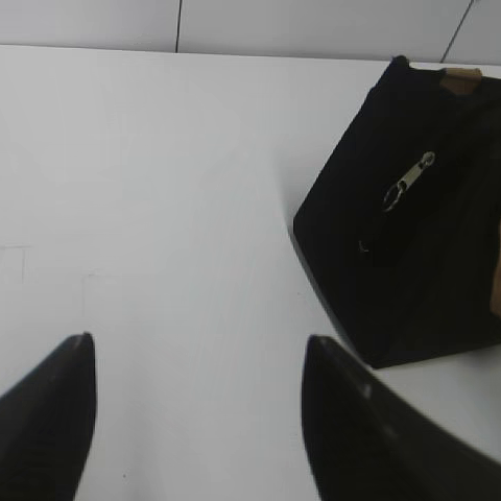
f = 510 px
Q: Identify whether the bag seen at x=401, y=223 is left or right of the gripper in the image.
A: Right!
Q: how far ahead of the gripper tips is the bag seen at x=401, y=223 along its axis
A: Estimated 0.225 metres.
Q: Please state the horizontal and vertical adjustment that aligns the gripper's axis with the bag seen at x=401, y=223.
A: Shift 0.138 metres right and 0.045 metres down.
